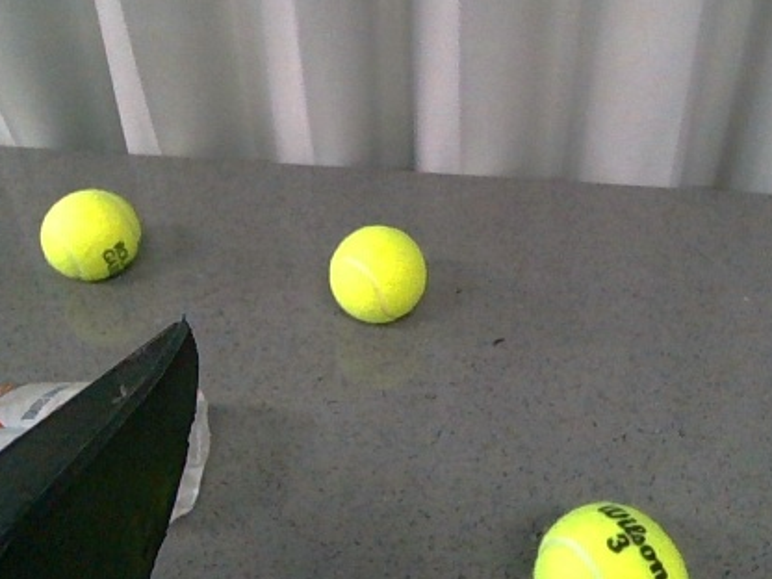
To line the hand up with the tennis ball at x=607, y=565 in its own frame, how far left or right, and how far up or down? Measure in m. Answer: right 0.064 m / down 0.221 m
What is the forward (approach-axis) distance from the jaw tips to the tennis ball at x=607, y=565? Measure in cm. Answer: 11.0 cm
